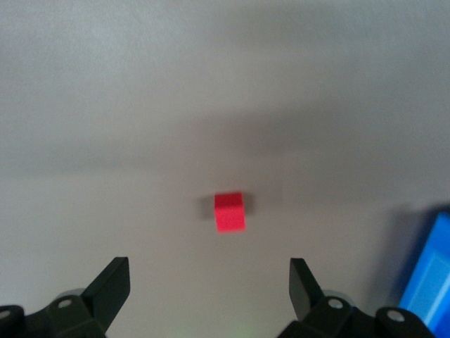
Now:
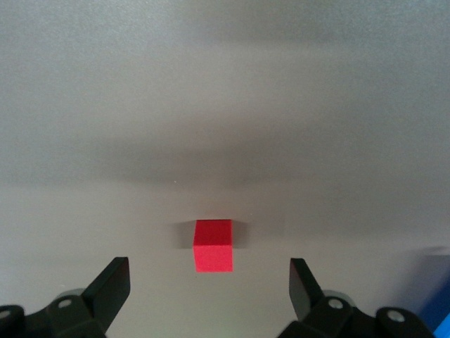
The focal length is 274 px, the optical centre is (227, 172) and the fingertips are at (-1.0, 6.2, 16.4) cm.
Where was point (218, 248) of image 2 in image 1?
[233, 210]
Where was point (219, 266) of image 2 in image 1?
[235, 225]
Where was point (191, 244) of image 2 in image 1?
[212, 212]
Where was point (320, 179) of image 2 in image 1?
[311, 154]
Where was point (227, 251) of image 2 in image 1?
[240, 211]
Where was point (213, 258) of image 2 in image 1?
[230, 218]
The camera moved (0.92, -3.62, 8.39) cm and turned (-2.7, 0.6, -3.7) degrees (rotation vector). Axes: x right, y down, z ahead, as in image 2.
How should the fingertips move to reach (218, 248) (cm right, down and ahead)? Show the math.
Match in image 1: (233, 210)
Lens distortion: small
With the camera's turn undone = (233, 210) rotated by (2.7, -0.6, 3.7) degrees = (228, 197)
Parallax in y = 197 − 248 = -51 px
Pixels from centre = 197 − 172 = 25 px
Depth = (focal length × move down − pixels from centre × move ahead) / parallax = (274 × (-3.62) − 25 × 8.39) / (-51) = (-991.88 − 209.75) / (-51) = -1201.63 / (-51) = 23.6 cm
Right of the camera = (x − centre x) × depth / focal length = (218 − 227) × 23.6 / 274 = -0.8 cm
Down from the camera = (y − centre y) × depth / focal length = (248 − 172) × 23.6 / 274 = 6.5 cm
Offset = (right, down, depth) − fingertips = (-0.8, 6.5, 23.6) − (-1.0, 6.2, 16.4) = (0.2, 0.3, 7.2) cm
Would the fingertips close on that exact spot? no
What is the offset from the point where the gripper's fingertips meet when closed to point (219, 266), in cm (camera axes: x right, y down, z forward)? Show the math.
Match in image 1: (235, 225)
Lens distortion: small
With the camera's turn undone = (235, 225) rotated by (2.7, -0.6, 3.7) degrees = (229, 212)
Parallax in y = 212 − 266 = -54 px
Pixels from centre = 212 − 172 = 40 px
Depth = (focal length × move down − pixels from centre × move ahead) / parallax = (274 × (-3.62) − 40 × 8.39) / (-54) = (-991.88 − 335.6) / (-54) = -1327.48 / (-54) = 24.6 cm
Right of the camera = (x − centre x) × depth / focal length = (219 − 227) × 24.6 / 274 = -0.7 cm
Down from the camera = (y − centre y) × depth / focal length = (266 − 172) × 24.6 / 274 = 8.4 cm
Offset = (right, down, depth) − fingertips = (-0.7, 8.4, 24.6) − (-1.0, 6.2, 16.4) = (0.3, 2.2, 8.2) cm
Would the fingertips close on that exact spot? no
